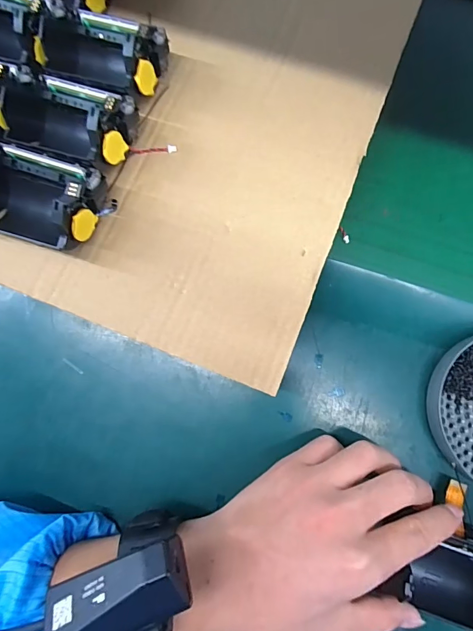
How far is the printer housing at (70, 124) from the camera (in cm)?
24.6
